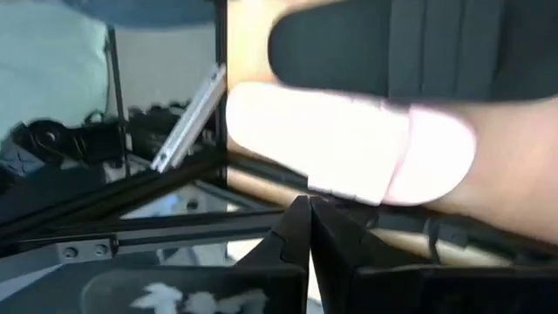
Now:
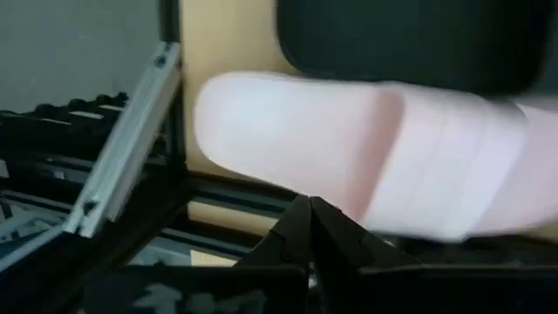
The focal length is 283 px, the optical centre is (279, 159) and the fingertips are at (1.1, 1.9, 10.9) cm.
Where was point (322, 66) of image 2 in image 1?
[295, 78]
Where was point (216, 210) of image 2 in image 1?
[243, 177]
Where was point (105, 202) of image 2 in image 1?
[171, 155]
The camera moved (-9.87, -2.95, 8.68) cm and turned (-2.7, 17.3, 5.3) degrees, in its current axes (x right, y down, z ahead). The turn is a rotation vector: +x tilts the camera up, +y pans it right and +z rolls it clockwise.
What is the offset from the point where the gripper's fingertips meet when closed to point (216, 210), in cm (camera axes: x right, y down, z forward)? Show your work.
Same point in image 1: (243, 177)
Lens distortion: small
Corrected for the turn = (243, 177) rotated by (2.7, -17.3, -5.3) degrees = (151, 172)
Disparity in x = 151 - 216 = -65 px
Pixels from centre = 151 - 279 = -128 px
Depth = (focal length * move right - pixels from centre * move ahead) / disparity = (283 * (-9.87) - (-128) * 8.68) / (-65) = (-2793.21 - (-1111.04)) / (-65) = -1682.17 / (-65) = 25.9 cm
Right of the camera = (x - centre x) * depth / focal length = (216 - 279) * 25.9 / 283 = -5.8 cm
Down from the camera = (y - centre y) * depth / focal length = (210 - 159) * 25.9 / 283 = 4.7 cm
From the fingertips = (right, down, depth) - fingertips = (-5.8, 4.7, 25.9) - (1.1, 1.9, 10.9) = (-6.9, 2.8, 15.0) cm
Would the fingertips close on that exact spot? no
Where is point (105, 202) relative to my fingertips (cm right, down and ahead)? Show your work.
Same point in image 1: (171, 155)
Lens distortion: small
Corrected for the turn = (171, 155) rotated by (2.7, -17.3, -5.3) degrees = (56, 156)
Disparity in x = 56 - 105 = -49 px
Pixels from centre = 56 - 279 = -223 px
Depth = (focal length * move right - pixels from centre * move ahead) / disparity = (283 * (-9.87) - (-223) * 8.68) / (-49) = (-2793.21 - (-1935.64)) / (-49) = -857.57 / (-49) = 17.5 cm
Right of the camera ≈ -10.9 cm
Down from the camera ≈ 2.7 cm
From the fingertips = (right, down, depth) - fingertips = (-10.9, 2.7, 17.5) - (1.1, 1.9, 10.9) = (-12.0, 0.8, 6.6) cm
Would the fingertips close on that exact spot? no
